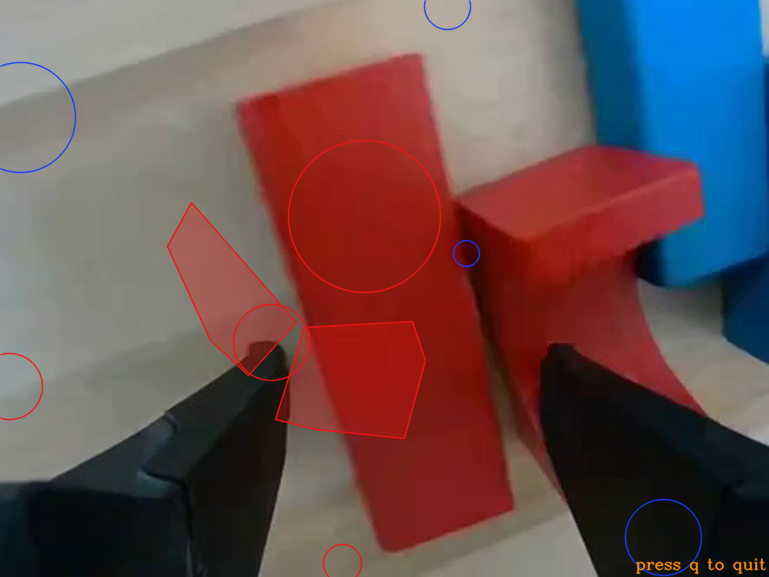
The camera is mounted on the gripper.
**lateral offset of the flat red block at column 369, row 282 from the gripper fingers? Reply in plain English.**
Just about 0.9 centimeters to the left.

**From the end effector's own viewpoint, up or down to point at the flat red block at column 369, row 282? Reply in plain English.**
That's a move up.

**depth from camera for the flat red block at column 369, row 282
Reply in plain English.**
The flat red block at column 369, row 282 sits about 9.2 centimeters away.

